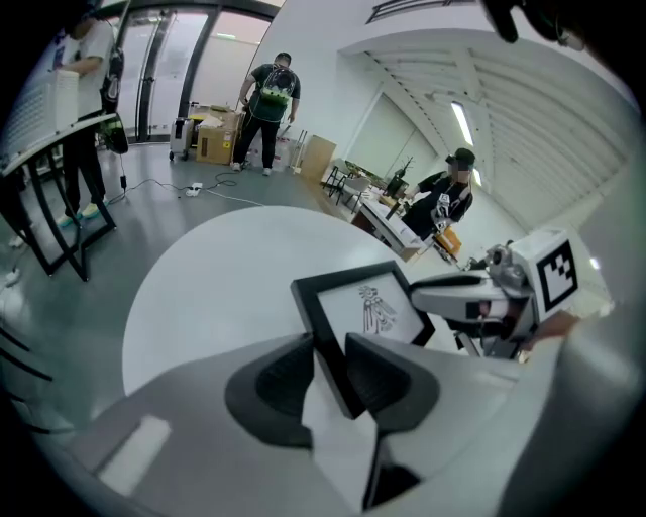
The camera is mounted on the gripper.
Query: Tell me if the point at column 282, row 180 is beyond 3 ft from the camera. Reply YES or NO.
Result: YES
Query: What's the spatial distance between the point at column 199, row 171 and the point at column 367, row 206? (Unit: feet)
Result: 6.6 ft
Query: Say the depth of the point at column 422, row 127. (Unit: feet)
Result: 9.8 ft
